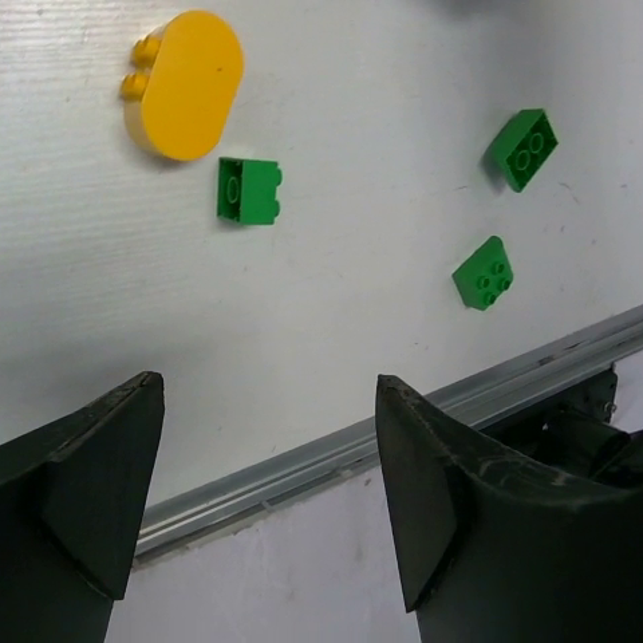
Scanning this image left to right, as in English, would you reach the green brick seen at x=527, y=141 before or after the centre? Return JSON.
Answer:
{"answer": "after"}
In standard image pixel coordinates, would the check x(the green brick seen at x=527, y=141) < x(the green lego seen at x=249, y=184) pass? Return JSON.
Answer:
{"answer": "no"}
